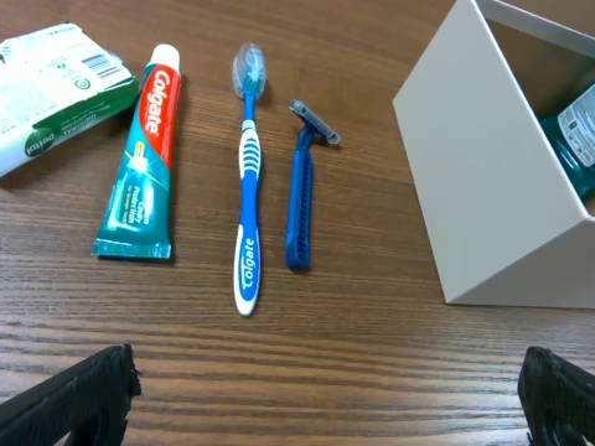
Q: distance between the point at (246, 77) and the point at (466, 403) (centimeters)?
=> Measured in 3D, the distance from the point at (246, 77) to the point at (466, 403) is 24.2 centimeters.
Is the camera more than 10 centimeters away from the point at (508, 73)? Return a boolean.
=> true
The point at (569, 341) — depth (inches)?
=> The point at (569, 341) is at a depth of 10.3 inches.
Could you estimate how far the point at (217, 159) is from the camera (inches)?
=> The depth of the point at (217, 159) is 9.8 inches.
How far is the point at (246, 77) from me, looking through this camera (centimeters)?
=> Measured from the camera, the point at (246, 77) is 27.2 centimeters away.
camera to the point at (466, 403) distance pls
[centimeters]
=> In camera coordinates, the point at (466, 403) has a depth of 21.4 centimeters.
